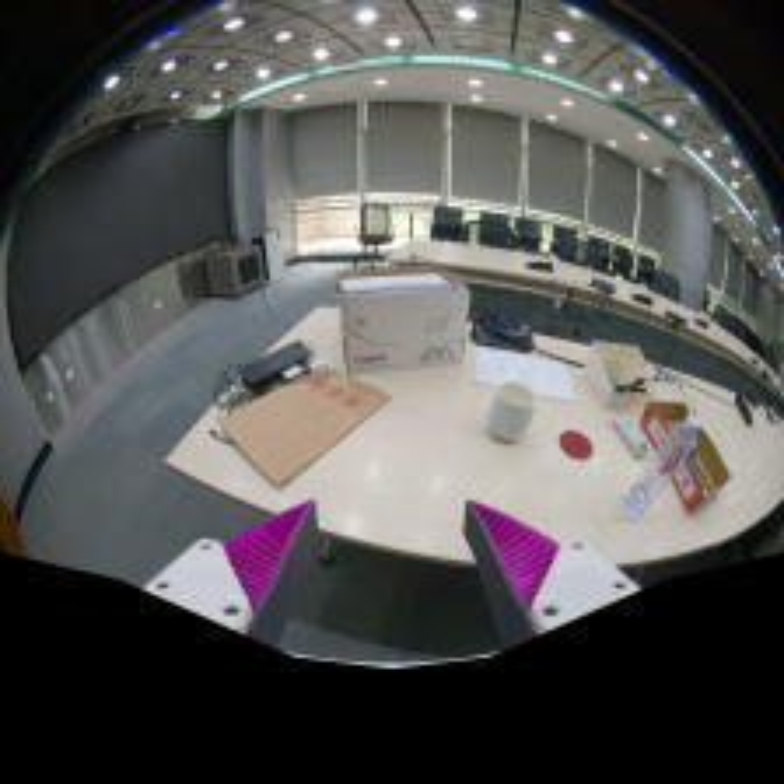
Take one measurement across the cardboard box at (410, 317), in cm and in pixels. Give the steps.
Physical size ≈ 30.5 cm
Endpoints: (344, 323), (466, 312)
Size in pixels = √((466 − 344)² + (323 − 312)²) = 122 px
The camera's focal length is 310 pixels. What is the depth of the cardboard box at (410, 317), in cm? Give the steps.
Distance = focal length × physical size / size in pixels = 310 × 30.5 / 122 = 77.5 cm
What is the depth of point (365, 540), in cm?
43.5
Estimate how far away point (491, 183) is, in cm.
413.6
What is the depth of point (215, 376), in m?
2.06
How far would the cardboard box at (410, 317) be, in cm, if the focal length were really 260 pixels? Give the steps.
Distance = focal length × physical size / size in pixels = 260 × 30.5 / 122 = 65.0 cm
